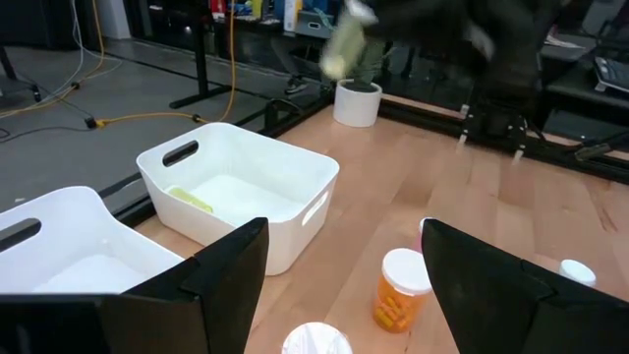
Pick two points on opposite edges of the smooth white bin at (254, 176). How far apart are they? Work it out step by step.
Real span: about 21.5 cm
Edge pixels: (136, 162), (323, 224)
Apparent span = sqrt((323 - 136)^2 + (224 - 162)^2) = 197 px
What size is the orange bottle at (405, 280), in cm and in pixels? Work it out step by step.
Real span: about 7.6 cm
Edge pixels: (394, 331), (412, 250)
Apparent span = sqrt((412 - 394)^2 + (331 - 250)^2) = 83 px
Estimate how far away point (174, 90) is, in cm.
311.6
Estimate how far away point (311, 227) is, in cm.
34.3
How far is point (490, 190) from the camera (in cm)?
50.5
